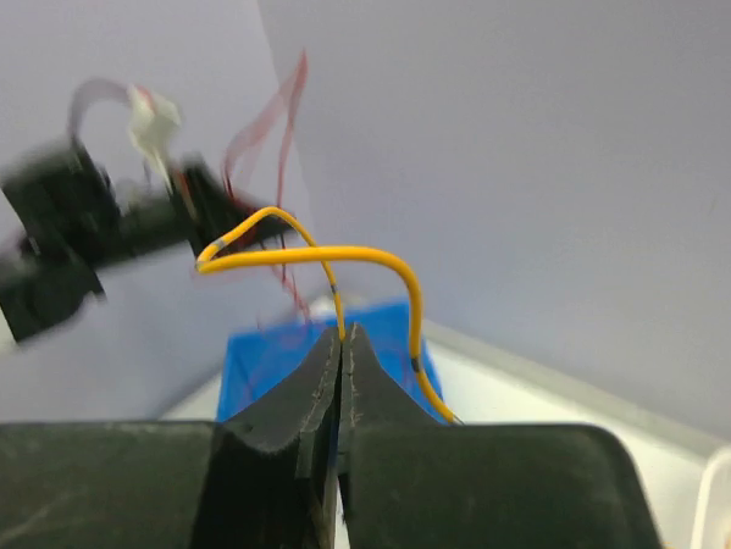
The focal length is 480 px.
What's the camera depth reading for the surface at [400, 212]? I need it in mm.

839 mm

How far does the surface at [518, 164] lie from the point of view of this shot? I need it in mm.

635 mm

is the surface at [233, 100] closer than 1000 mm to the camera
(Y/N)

Y

